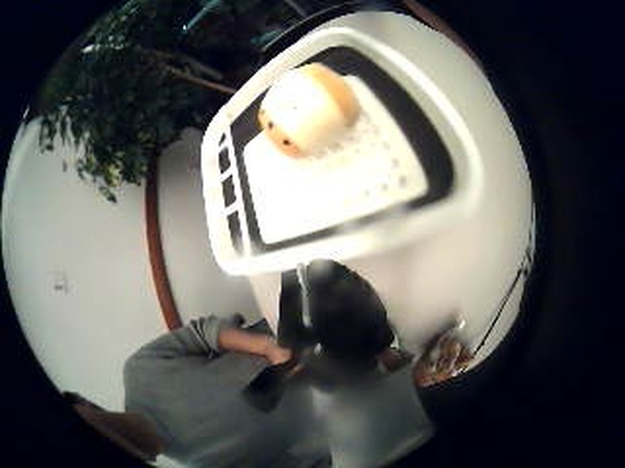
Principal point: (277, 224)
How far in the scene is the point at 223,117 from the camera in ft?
0.83

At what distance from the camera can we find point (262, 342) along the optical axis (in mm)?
335

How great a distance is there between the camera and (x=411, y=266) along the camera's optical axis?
0.17 meters

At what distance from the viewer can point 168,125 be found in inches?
18.70

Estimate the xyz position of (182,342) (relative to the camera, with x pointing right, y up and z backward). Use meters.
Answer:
(-0.286, -0.359, -0.328)

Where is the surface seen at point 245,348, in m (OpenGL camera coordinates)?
(-0.089, -0.343, -0.335)

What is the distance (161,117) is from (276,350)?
0.89 m

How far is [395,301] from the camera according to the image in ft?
0.59

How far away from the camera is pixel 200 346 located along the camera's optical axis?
1.123ft

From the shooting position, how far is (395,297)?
0.597 ft

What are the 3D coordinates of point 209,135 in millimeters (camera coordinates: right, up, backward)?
(-146, 192, -280)

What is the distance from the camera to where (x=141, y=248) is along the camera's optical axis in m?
0.78

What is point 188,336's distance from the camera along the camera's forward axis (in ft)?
1.15
